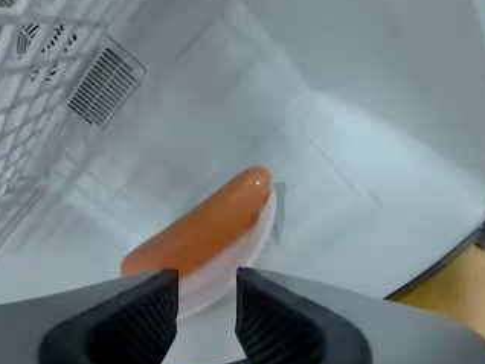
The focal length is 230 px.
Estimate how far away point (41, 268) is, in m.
0.226
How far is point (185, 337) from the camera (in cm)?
16.3
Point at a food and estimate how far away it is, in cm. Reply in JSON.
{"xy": [200, 233], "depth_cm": 17.4}
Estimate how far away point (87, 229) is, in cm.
31.4
